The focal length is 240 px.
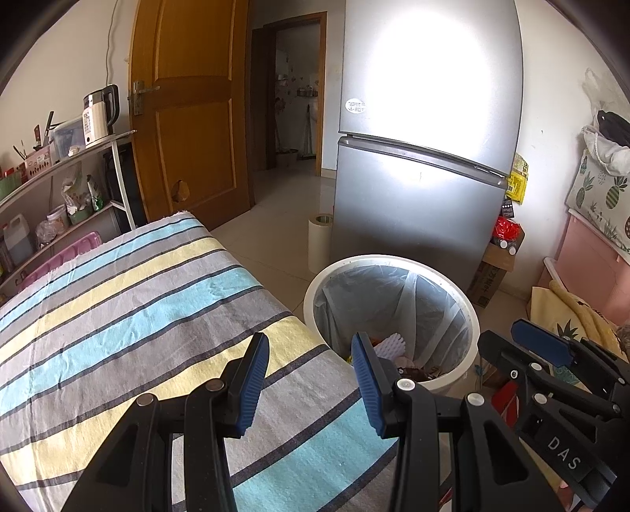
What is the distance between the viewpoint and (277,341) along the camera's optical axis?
0.665 ft

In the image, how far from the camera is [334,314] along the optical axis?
1.236ft

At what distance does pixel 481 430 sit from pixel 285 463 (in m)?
0.124

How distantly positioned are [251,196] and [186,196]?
1.936 feet

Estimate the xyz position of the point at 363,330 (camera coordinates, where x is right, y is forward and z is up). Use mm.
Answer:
(94, 431, -101)

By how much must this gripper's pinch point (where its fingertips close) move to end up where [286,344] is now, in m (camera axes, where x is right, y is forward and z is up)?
(-0.022, 0.071, -0.024)

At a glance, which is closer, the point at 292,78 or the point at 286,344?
the point at 286,344

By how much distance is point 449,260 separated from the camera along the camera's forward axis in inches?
23.86

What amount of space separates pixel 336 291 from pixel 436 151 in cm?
44.0

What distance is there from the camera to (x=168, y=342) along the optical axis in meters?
0.191

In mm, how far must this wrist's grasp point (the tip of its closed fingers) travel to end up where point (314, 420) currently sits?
68

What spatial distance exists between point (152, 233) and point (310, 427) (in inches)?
15.70

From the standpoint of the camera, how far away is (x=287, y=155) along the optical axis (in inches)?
115.12

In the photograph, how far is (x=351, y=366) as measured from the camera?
0.190 m

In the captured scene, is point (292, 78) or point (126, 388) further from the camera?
point (292, 78)

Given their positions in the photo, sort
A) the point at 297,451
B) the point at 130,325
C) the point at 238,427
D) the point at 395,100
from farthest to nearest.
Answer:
the point at 395,100, the point at 130,325, the point at 297,451, the point at 238,427

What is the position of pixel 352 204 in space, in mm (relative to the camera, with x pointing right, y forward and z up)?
(119, 689, 210)

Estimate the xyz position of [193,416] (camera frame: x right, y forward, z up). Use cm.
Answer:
(-3.6, 5.8, -4.3)

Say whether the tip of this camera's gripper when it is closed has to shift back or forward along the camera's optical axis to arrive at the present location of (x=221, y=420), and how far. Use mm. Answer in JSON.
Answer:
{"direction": "back", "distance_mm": 67}

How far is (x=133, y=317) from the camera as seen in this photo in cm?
21.0

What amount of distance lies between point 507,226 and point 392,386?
97.6 centimetres

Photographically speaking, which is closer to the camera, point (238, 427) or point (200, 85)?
point (238, 427)

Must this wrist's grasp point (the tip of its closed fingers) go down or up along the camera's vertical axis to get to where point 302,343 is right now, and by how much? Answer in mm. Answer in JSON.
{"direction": "down", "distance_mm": 24}

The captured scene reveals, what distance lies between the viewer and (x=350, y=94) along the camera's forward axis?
511mm

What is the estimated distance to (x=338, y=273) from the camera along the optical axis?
0.365 m

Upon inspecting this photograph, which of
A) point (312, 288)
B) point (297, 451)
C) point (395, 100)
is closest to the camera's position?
point (297, 451)

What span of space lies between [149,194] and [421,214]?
1193mm
